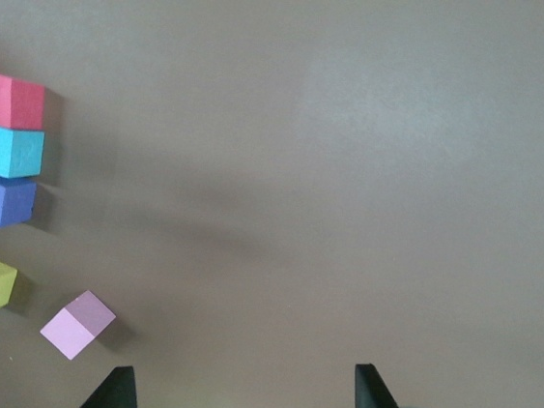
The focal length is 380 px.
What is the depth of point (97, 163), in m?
0.523
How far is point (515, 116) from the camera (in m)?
0.457
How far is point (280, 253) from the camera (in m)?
0.528
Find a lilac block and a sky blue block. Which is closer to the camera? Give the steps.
Lilac block: at (82, 319), depth ≈ 52.3 cm
Sky blue block: at (10, 154), depth ≈ 47.2 cm
Depths: 47.2 < 52.3
Closer: sky blue block
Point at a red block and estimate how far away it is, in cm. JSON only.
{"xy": [8, 102], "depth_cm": 45.6}
